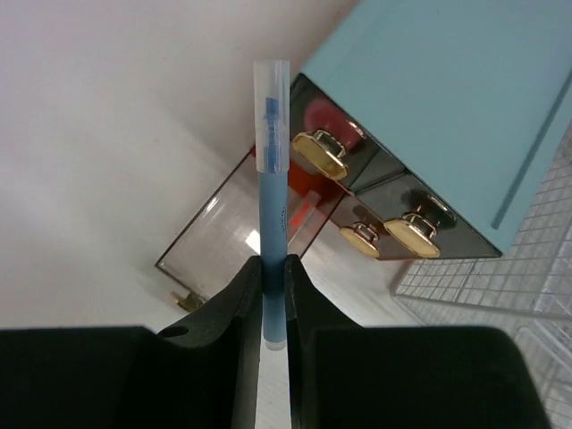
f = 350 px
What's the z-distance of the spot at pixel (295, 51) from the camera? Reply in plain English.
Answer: The spot at pixel (295, 51) has a depth from the camera of 13.9 in.
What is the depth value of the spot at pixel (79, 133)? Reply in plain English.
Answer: The camera sees the spot at pixel (79, 133) at a depth of 11.1 in.
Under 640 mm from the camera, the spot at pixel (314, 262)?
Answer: yes
